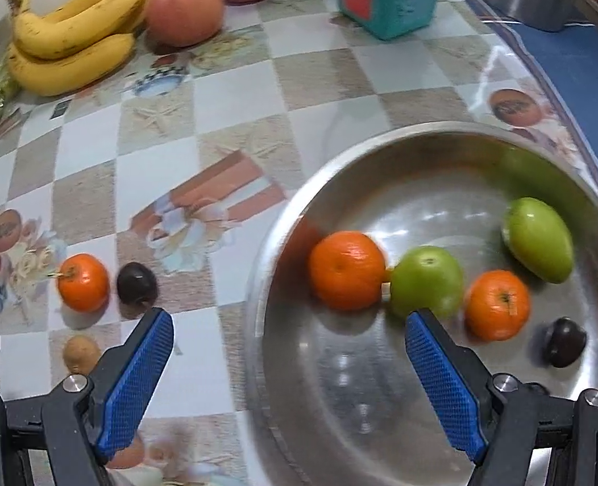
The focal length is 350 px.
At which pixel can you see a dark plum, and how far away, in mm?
[137,282], 181 mm

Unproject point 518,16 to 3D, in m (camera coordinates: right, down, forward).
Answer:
(0.236, -0.233, 0.255)

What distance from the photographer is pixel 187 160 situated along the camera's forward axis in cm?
22.3

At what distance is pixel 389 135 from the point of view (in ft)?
0.592

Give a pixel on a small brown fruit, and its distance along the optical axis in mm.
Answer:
(80, 353), 164 mm

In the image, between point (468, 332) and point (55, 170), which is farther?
point (55, 170)

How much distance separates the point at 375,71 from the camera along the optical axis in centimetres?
23.8

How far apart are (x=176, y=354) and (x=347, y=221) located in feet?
0.400

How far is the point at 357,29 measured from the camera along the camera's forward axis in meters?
0.259

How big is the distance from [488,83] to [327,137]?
14.5 centimetres

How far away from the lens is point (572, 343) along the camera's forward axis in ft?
0.467

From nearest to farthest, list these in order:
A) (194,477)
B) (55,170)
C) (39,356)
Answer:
(194,477) → (39,356) → (55,170)

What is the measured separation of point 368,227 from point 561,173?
129 millimetres

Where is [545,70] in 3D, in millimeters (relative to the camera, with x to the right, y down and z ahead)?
(229, -152, 231)

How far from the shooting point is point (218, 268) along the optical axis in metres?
0.197

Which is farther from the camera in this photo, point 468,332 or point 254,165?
point 254,165

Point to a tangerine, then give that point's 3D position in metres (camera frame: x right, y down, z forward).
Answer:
(82, 282), at (-0.125, 0.025, 0.173)

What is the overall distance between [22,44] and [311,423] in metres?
0.407

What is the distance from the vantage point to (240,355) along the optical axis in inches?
7.11

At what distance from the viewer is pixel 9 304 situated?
20.1cm
